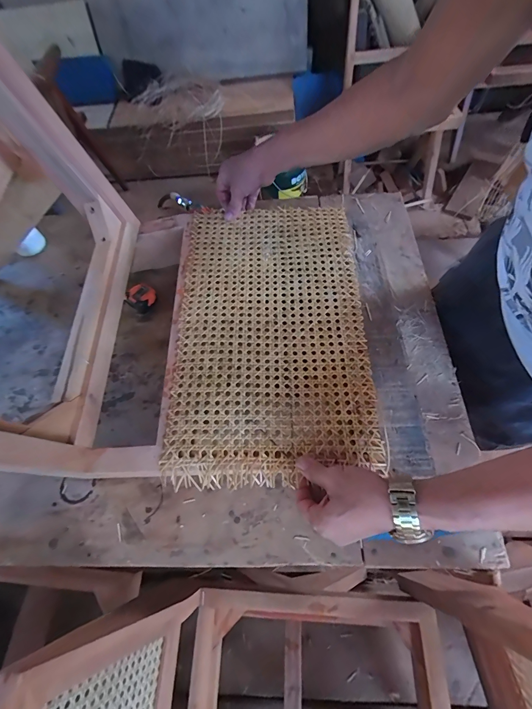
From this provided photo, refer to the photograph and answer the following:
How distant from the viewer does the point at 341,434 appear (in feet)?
1.358

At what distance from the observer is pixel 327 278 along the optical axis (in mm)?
527

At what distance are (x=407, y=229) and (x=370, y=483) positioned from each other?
0.635 metres

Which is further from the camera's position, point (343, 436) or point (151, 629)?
point (151, 629)

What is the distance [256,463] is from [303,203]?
67.9 centimetres

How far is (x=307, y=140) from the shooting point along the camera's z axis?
1.524ft

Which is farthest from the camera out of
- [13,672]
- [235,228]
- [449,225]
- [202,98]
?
[202,98]

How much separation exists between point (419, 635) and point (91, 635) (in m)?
0.584

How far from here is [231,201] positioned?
0.582 metres

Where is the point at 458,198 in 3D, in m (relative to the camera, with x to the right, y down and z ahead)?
(1.046, -0.849, 1.673)

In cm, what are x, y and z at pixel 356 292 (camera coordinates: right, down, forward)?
(15.2, -10.3, 51.8)

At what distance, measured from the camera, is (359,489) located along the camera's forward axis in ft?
1.038

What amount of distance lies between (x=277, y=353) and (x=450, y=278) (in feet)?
1.365

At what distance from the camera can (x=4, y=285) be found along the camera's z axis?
66.0 cm

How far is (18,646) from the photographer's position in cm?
65.4

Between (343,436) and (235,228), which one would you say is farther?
(235,228)

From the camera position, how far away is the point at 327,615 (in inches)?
24.34

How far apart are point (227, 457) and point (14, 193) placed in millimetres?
502

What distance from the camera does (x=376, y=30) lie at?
1.628m

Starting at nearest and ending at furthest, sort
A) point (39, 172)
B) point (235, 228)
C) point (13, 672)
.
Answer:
1. point (13, 672)
2. point (39, 172)
3. point (235, 228)

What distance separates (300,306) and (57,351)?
0.503 meters

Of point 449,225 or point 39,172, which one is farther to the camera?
point 449,225

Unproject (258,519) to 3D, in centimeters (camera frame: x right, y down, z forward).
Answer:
(-1.2, 25.8, 48.2)
